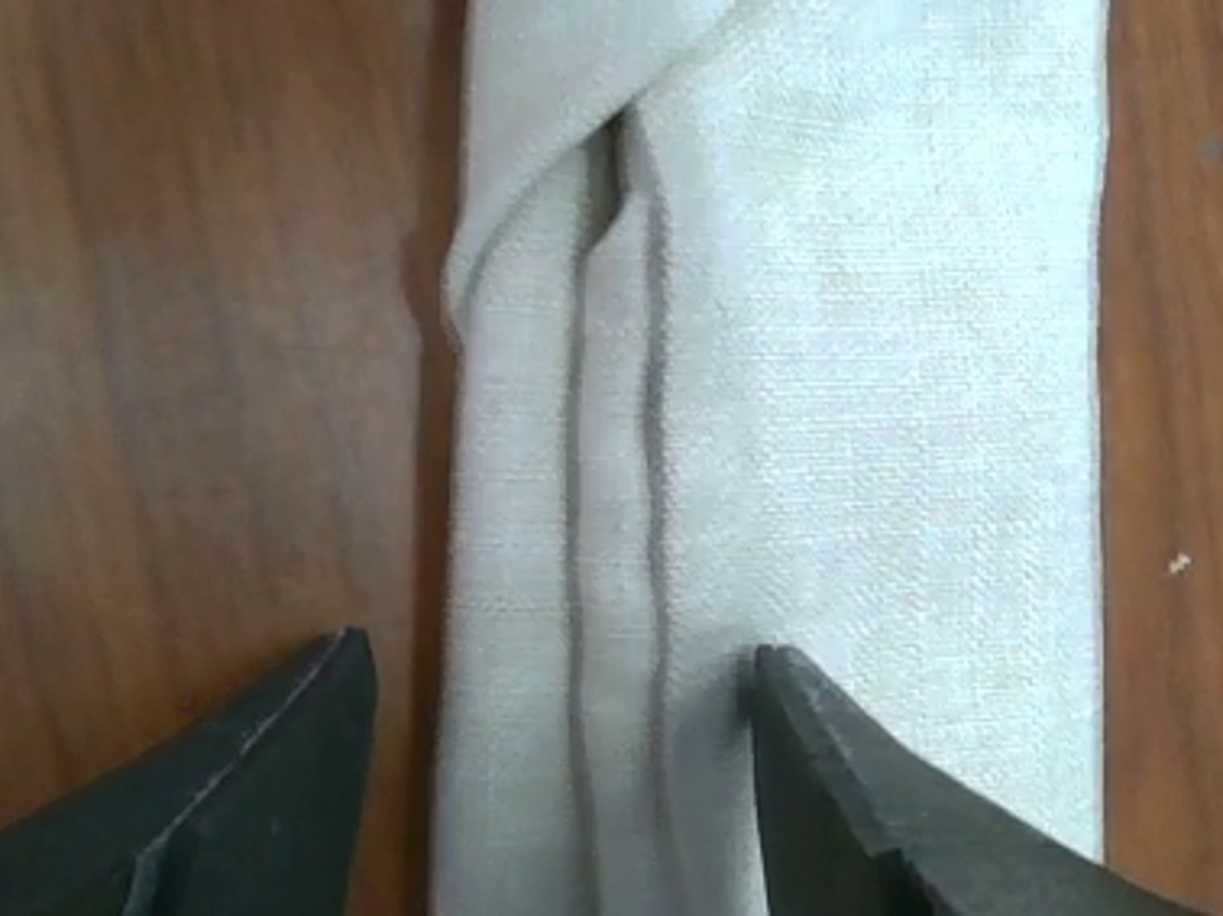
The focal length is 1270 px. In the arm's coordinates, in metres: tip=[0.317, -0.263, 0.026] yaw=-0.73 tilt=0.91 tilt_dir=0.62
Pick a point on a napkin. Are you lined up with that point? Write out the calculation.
Napkin: at (868, 325)
Going straight down, the gripper lands at: (559, 675)
Gap right in the picture ~ 0.036 m
Gap up in the picture ~ 0.042 m
Picture right, in the arm's axes = (cos(yaw), sin(yaw)) = (cos(-0.73), sin(-0.73)) = (0.745, -0.667)
Picture up, in the arm's axes = (-sin(yaw), cos(yaw)) = (0.667, 0.745)
Move = gap right * picture right + gap up * picture up = 0.036 * (0.745, -0.667) + 0.042 * (0.667, 0.745) = (0.055, 0.007) m
New position = tip + move = (0.317, -0.263) + (0.055, 0.007) = (0.372, -0.256) m
Distance to move = sqrt(0.055**2 + 0.007**2) = 0.055 m
Lined up (within 0.02 m)? 0.055 >= 0.02, so no
